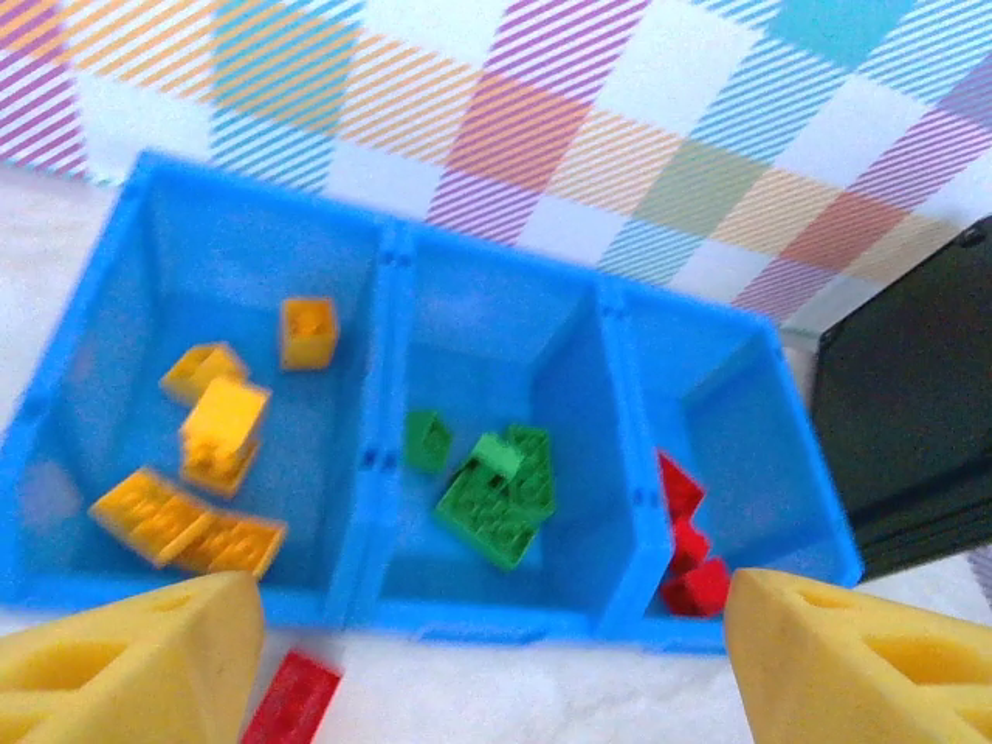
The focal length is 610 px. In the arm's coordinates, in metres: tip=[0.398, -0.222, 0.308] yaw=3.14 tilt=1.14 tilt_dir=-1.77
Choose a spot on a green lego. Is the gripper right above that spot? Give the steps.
Green lego: at (428, 437)
Spot straight below the gripper: below the image
Gap right in the image ~ 0.065 m
Gap up in the image ~ 0.185 m
Image right, in the arm's axes = (cos(yaw), sin(yaw)) = (cos(3.14), sin(3.14)) = (-1.000, 0.002)
Image up, in the arm's axes = (-sin(yaw), cos(yaw)) = (-0.002, -1.000)
Move = gap right * image right + gap up * image up = 0.065 * (-1.000, 0.002) + 0.185 * (-0.002, -1.000) = (-0.065, -0.185) m
Goal = tip + move = (0.398, -0.222) + (-0.065, -0.185) = (0.333, -0.407) m
Distance to move = sqrt((-0.065)**2 + (-0.185)**2) = 0.196 m
Lined up (within 0.02 m)? 0.196 >= 0.02, so no
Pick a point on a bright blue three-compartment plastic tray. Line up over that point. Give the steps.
Bright blue three-compartment plastic tray: at (476, 332)
Spot straight below the gripper: below the image
Gap right in the image ~ 0.095 m
Gap up in the image ~ 0.280 m
Image right, in the arm's axes = (cos(yaw), sin(yaw)) = (cos(3.14), sin(3.14)) = (-1.000, 0.002)
Image up, in the arm's axes = (-sin(yaw), cos(yaw)) = (-0.002, -1.000)
Move = gap right * image right + gap up * image up = 0.095 * (-1.000, 0.002) + 0.280 * (-0.002, -1.000) = (-0.096, -0.280) m
Goal = tip + move = (0.398, -0.222) + (-0.096, -0.280) = (0.302, -0.502) m
Distance to move = sqrt((-0.096)**2 + (-0.280)**2) = 0.296 m
Lined up before moving (within 0.02 m)? 0.296 >= 0.02, so no
